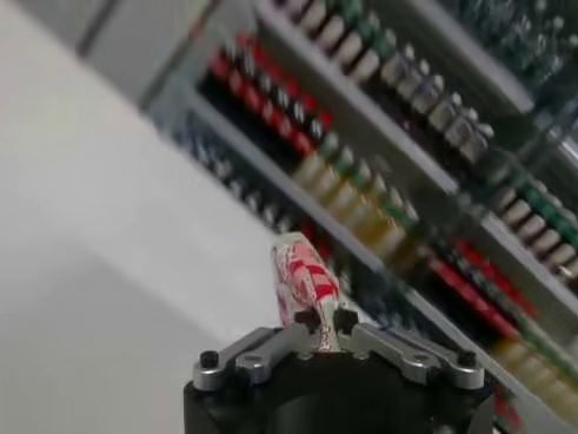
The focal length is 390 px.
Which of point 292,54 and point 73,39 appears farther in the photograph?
point 73,39

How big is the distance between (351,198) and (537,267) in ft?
2.192

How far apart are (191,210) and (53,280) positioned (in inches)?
7.99

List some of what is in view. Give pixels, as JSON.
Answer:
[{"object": "red-and-white fabric", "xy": [304, 281]}]

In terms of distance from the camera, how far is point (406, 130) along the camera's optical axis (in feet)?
4.136

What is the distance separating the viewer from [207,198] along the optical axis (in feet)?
1.626

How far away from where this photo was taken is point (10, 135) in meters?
0.323

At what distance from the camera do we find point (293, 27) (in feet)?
3.937

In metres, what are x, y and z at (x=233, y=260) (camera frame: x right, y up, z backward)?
(-0.060, -0.047, -0.423)

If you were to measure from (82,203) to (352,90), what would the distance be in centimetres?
102.2

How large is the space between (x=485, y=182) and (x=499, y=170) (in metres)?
0.050

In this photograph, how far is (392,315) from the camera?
4.799 feet

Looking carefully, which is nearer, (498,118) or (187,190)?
(187,190)

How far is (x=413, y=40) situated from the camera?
139.2 centimetres

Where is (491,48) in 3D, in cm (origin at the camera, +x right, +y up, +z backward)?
(65.4, 54.0, -123.1)

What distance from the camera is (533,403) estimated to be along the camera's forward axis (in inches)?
53.08

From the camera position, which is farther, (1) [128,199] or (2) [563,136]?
(2) [563,136]

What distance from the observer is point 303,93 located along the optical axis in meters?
1.262
